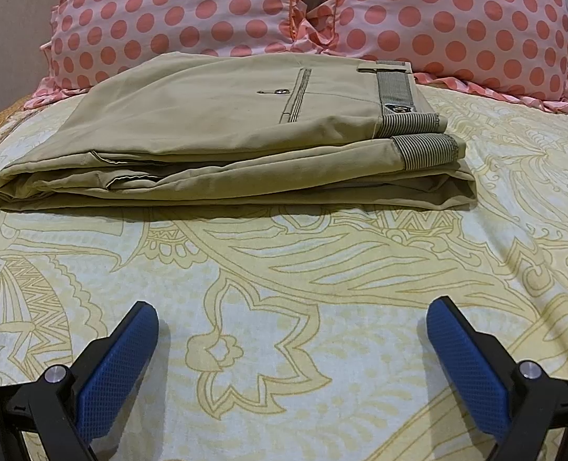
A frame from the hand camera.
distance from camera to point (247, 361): 10.8 cm
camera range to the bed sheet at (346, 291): 12.9 cm
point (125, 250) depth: 15.0 cm
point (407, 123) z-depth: 15.7 cm
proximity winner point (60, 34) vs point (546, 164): point (546, 164)
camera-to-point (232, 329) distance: 11.8 cm
